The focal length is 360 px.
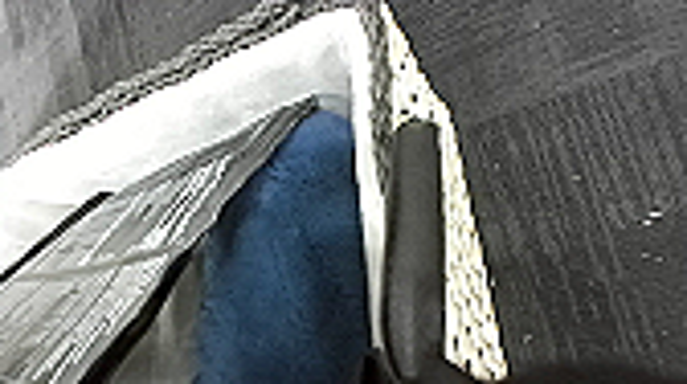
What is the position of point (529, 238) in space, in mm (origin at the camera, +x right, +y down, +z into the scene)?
(230, 51, 417)

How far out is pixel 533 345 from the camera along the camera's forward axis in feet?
1.38

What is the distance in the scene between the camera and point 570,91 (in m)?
0.39

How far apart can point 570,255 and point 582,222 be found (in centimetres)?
3.9

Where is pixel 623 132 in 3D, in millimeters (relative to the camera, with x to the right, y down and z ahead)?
(301, -65, 368)

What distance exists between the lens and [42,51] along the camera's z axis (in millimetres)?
983

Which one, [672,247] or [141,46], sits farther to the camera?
[141,46]

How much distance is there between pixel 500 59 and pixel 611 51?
105 mm

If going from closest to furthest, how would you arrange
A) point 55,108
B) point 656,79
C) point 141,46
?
point 656,79, point 141,46, point 55,108

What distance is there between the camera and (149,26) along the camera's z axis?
744 millimetres

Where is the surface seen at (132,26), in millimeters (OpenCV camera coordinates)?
(-437, -368, 772)

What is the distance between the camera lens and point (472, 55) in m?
0.44

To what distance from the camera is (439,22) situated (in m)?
0.45

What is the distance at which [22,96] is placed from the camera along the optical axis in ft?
3.47

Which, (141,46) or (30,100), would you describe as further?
(30,100)

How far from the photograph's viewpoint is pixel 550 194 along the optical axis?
404mm

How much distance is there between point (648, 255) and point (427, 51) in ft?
1.10

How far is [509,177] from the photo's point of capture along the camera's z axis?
42.3cm

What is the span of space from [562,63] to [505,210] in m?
0.17

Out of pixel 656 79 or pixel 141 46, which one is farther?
pixel 141 46

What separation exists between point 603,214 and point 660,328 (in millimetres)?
126

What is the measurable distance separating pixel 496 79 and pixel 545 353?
328 mm

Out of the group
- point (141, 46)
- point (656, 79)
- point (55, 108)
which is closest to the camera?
point (656, 79)
